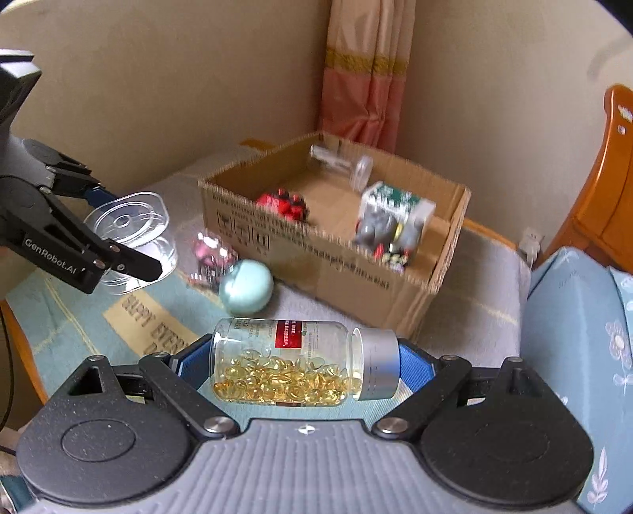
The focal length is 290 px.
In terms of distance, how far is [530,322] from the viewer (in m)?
0.705

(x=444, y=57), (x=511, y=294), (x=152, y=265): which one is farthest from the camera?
(x=444, y=57)

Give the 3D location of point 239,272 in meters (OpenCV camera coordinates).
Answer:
(-0.064, 0.001, 0.282)

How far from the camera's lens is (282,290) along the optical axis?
11.76 inches

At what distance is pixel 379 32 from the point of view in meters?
0.545

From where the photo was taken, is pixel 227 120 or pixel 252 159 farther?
pixel 227 120

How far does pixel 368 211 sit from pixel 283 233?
0.436 feet

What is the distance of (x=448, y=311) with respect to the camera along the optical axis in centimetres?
29.9

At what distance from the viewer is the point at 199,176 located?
1.452 ft

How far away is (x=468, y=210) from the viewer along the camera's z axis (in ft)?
3.335

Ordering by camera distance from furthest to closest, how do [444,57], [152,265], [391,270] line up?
1. [444,57]
2. [391,270]
3. [152,265]

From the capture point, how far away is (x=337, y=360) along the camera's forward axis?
0.389 ft

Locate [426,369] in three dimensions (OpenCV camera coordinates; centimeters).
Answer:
(4.5, 3.7, 10.0)

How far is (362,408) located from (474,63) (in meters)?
1.074

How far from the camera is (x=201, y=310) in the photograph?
0.894 feet

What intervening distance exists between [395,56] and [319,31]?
225mm

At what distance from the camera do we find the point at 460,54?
27.27 inches

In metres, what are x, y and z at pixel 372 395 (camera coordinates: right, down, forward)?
(0.028, 0.053, 0.115)

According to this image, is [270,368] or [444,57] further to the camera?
[444,57]

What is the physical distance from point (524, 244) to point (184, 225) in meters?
1.156

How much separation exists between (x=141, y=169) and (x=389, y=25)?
66.6 centimetres

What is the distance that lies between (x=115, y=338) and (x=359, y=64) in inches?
30.80

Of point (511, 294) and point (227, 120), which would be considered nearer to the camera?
point (511, 294)
